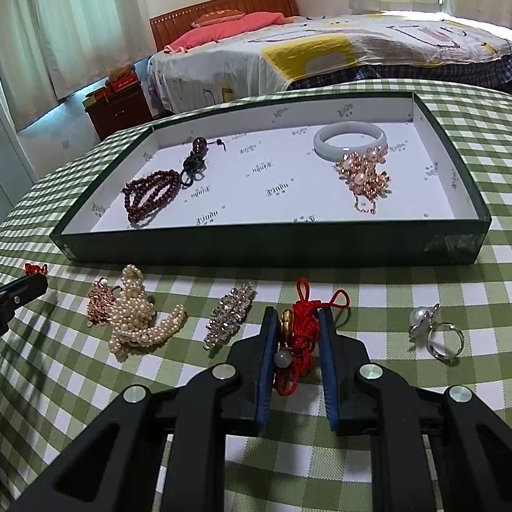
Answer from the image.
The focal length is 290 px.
The rhinestone brooch at 231,313 — how wide is it in reality? Answer: 1.7 centimeters
Now determine: the rose-gold pearl brooch at 363,178 or the rhinestone brooch at 231,313, which is farther from the camera? Answer: the rose-gold pearl brooch
In three-dimensional space, how far apart are the rose-gold pearl brooch at 363,178 and the rhinestone brooch at 231,313? Answer: 13.0 centimeters
